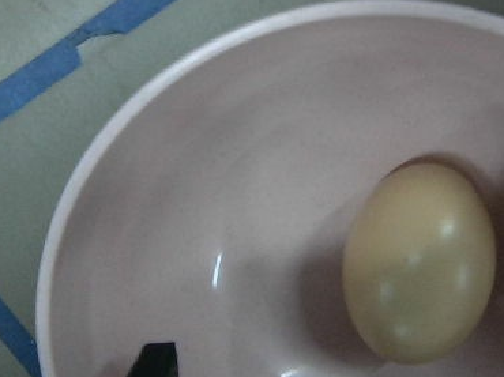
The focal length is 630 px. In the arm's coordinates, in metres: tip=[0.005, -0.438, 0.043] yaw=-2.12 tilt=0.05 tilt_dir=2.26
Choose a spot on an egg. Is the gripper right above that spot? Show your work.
Egg: at (417, 271)
Where the gripper would land: (363, 331)
Offset right in the image ≈ 0.015 m
Offset up in the image ≈ 0.017 m
Image right, in the arm's axes = (cos(yaw), sin(yaw)) = (cos(-2.12), sin(-2.12)) = (-0.522, -0.853)
Image up, in the arm's axes = (-sin(yaw), cos(yaw)) = (0.853, -0.522)
Move = offset right · image right + offset up · image up = 0.015 · (-0.522, -0.853) + 0.017 · (0.853, -0.522) = (0.007, -0.022) m
Goal = tip + move = (0.005, -0.438) + (0.007, -0.022) = (0.012, -0.460) m
Length of the move = √(0.007² + (-0.022)²) = 0.023 m
Lined up (within 0.02 m)? 0.023 ≥ 0.02, so no
